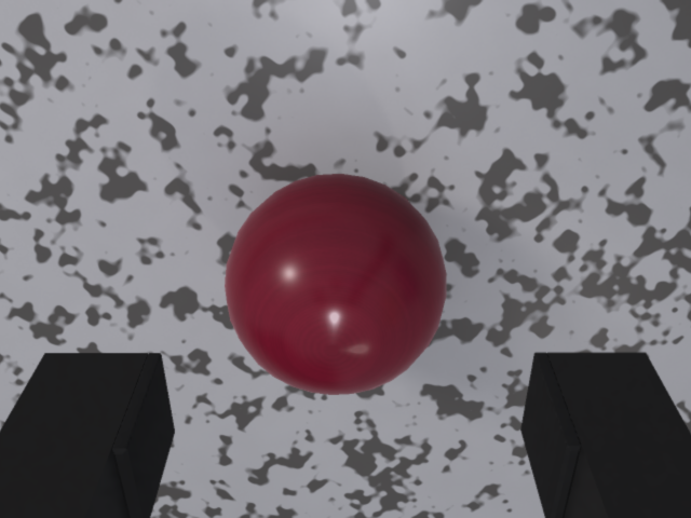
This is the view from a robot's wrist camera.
the ball at (336, 284) observed depth = 18.3 centimeters
estimated depth of the point at (49, 155) = 23.4 centimeters
distance between the ball at (336, 284) and the point at (233, 344) = 9.9 centimeters
viewer distance to the point at (555, 186) = 23.4 centimeters
estimated depth of the point at (391, 125) = 22.6 centimeters
